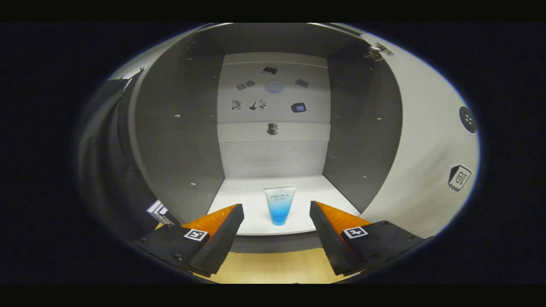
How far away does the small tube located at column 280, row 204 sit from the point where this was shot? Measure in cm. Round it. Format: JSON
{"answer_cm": 24}
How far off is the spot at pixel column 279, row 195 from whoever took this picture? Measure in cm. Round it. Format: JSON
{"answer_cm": 24}
